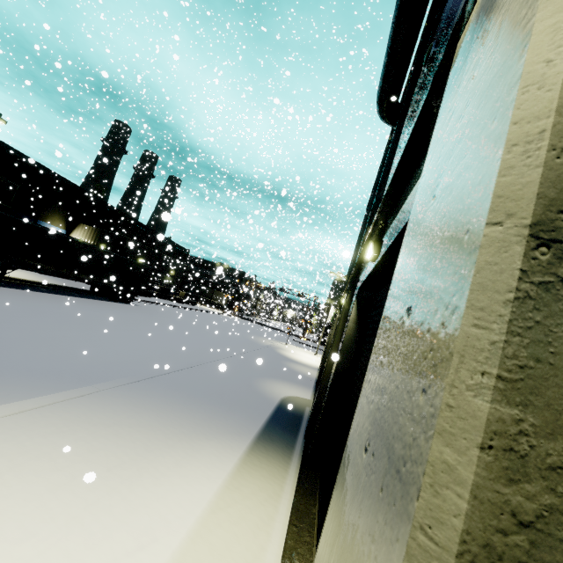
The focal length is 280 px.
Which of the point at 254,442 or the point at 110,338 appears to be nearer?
the point at 254,442

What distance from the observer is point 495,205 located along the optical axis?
56 centimetres

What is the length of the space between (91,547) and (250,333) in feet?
108

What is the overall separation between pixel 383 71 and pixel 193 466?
14.4m

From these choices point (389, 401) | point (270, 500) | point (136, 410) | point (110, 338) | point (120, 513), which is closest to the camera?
point (389, 401)

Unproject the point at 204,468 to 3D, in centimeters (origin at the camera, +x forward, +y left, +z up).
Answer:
(514, 141, -341)

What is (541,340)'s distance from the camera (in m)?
0.47

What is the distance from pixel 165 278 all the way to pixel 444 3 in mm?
45329

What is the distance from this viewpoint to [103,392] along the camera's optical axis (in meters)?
6.77

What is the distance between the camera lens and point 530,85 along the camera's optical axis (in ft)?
1.93

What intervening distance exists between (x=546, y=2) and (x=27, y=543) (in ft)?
17.0

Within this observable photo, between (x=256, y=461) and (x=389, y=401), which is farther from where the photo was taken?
(x=256, y=461)

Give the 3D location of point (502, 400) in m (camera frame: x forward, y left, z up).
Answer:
(0.47, -0.37, -0.20)

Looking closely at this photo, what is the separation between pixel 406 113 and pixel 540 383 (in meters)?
10.9

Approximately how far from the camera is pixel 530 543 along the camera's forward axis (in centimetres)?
43

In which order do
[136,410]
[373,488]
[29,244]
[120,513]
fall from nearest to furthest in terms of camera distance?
[373,488], [120,513], [136,410], [29,244]

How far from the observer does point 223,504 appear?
14.4 feet

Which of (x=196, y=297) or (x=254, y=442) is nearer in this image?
(x=254, y=442)

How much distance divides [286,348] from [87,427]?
82.6 feet

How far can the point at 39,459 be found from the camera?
409cm

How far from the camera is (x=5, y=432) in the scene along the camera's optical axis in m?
4.42

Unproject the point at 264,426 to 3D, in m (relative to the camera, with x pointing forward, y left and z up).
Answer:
(7.91, 0.48, -4.06)

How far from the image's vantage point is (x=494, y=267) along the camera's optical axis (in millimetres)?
530
